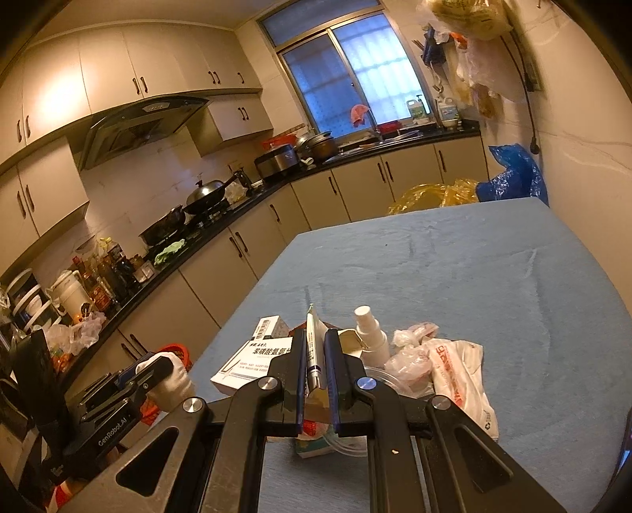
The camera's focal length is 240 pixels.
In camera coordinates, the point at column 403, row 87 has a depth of 1.52 m.
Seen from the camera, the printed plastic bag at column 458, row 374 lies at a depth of 0.17 m.
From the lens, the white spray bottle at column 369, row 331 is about 0.21 m away.
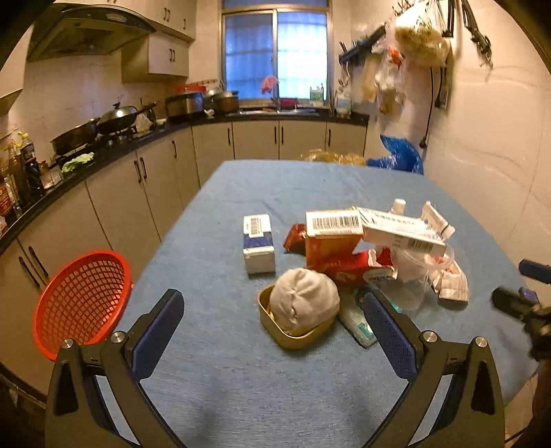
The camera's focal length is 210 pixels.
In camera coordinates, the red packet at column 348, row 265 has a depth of 0.18 m.
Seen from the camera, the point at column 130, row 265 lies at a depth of 0.92 m.
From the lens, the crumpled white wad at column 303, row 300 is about 0.16 m away.
